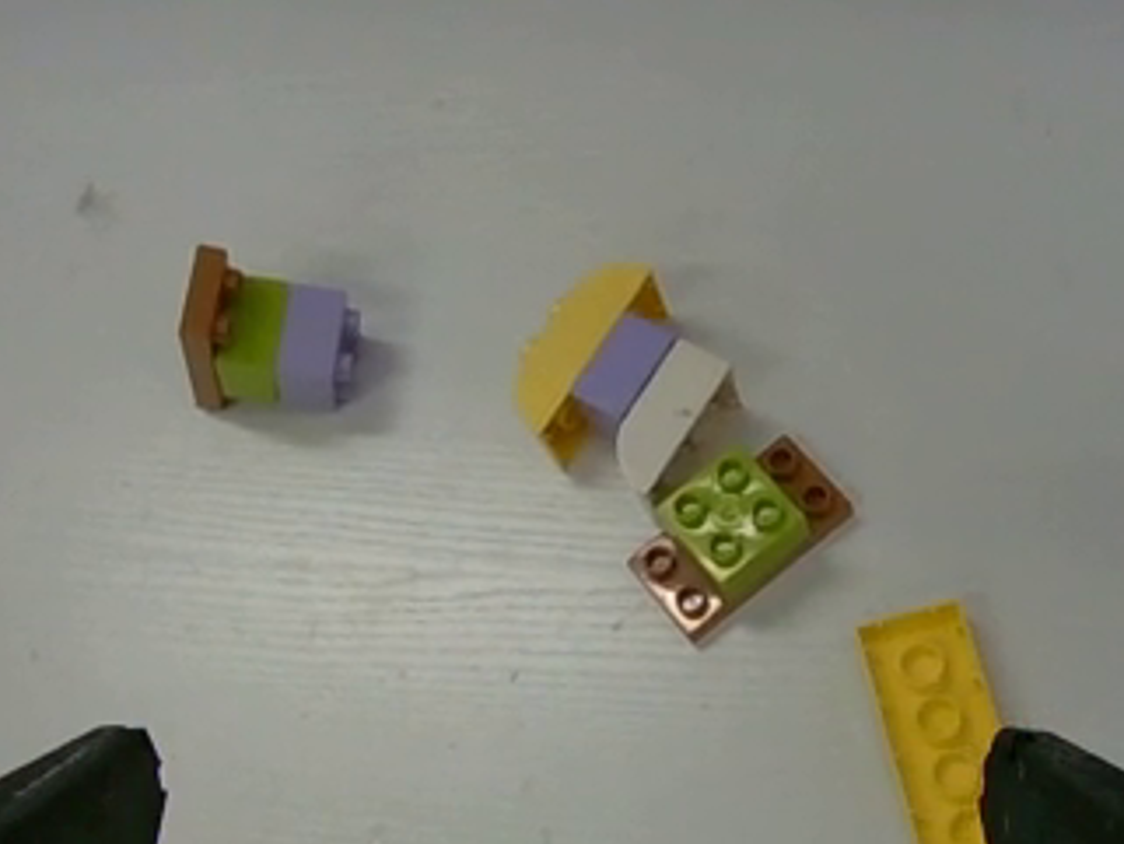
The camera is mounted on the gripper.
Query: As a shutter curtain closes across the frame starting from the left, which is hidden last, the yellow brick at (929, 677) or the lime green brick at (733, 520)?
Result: the yellow brick
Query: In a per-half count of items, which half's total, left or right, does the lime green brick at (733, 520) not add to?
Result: left
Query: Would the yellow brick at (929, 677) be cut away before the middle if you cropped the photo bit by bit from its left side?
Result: no
